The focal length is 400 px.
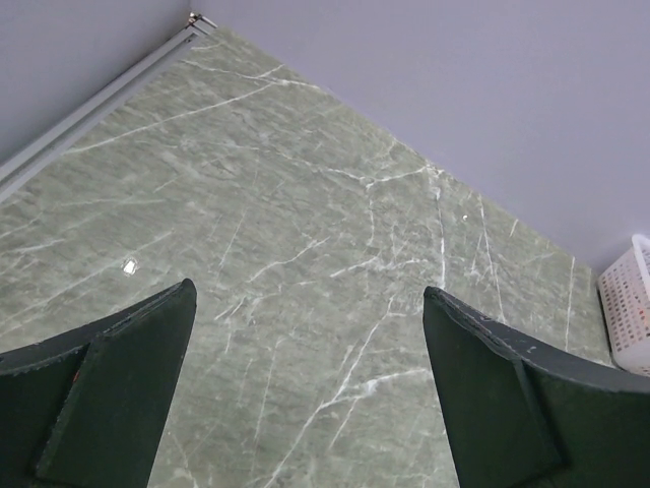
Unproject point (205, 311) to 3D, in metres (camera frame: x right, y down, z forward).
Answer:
(-0.113, 0.062, 0.380)

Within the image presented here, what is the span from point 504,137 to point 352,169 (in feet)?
0.876

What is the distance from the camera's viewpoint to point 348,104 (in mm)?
680

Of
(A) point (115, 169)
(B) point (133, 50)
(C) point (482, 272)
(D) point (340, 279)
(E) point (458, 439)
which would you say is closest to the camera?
(E) point (458, 439)

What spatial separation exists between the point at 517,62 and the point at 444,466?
1.767 ft

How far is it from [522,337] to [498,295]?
553 millimetres

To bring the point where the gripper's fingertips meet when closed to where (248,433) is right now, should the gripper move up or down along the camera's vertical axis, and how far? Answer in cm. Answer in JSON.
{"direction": "down", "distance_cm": 14.4}

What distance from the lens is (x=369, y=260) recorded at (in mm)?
515

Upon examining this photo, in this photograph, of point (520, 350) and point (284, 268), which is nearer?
point (520, 350)

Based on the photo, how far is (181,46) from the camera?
57.6 centimetres

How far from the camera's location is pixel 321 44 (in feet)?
2.037

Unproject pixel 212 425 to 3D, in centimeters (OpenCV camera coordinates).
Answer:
(-9.3, 15.1, 33.3)

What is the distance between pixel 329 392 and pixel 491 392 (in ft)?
1.081

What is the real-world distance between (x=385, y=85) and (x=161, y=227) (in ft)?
1.408

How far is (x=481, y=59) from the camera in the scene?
57.4cm

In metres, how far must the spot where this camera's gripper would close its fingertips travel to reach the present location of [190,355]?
0.247

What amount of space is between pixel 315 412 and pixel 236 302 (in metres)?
0.132

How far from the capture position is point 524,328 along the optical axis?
0.591 metres

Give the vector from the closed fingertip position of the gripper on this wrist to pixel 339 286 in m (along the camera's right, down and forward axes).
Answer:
(0.025, 0.029, 0.322)

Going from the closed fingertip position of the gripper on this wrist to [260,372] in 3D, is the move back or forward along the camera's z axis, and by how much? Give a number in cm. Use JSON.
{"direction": "forward", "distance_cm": 22.5}

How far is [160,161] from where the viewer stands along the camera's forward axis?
445 mm

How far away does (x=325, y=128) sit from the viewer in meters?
0.617

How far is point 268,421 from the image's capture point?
1.168 feet

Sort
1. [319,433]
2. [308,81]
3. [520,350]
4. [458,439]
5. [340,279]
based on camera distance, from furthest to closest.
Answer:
[308,81], [340,279], [319,433], [458,439], [520,350]

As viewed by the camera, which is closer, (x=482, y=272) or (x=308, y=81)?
(x=482, y=272)

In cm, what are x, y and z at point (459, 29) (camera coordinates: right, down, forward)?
(19.2, -30.5, 55.5)

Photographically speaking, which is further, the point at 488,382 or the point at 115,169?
the point at 115,169
